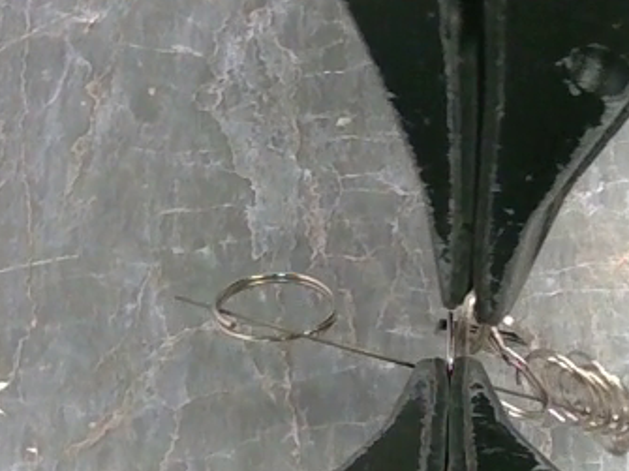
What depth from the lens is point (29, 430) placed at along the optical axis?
0.307 meters

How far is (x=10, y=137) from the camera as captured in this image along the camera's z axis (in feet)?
1.086

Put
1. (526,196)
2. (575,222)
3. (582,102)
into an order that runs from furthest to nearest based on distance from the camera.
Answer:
(575,222) → (526,196) → (582,102)

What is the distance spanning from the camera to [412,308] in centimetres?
28.8

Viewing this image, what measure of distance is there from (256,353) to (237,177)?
0.215 feet

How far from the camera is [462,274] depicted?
0.457 ft

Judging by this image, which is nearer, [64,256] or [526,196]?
[526,196]

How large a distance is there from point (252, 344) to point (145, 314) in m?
0.041

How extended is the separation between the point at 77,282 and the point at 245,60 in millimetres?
102

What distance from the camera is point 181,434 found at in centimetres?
29.5

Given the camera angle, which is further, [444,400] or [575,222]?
[575,222]

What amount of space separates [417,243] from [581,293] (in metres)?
0.061

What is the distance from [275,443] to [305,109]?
122 millimetres

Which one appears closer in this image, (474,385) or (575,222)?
(474,385)

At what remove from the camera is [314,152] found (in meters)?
0.306

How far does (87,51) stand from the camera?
332mm

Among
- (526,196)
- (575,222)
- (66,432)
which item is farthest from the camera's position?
(66,432)

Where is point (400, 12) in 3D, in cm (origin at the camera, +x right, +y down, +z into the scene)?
(1.0, -2.5, 9.4)

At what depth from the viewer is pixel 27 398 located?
30.9 centimetres

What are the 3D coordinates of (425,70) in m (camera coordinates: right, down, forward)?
(0.014, -0.021, 0.101)

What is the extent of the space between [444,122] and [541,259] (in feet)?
0.611

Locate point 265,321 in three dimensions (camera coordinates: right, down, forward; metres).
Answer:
(-0.016, 0.031, 0.297)

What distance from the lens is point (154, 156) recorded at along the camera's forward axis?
1.044 ft
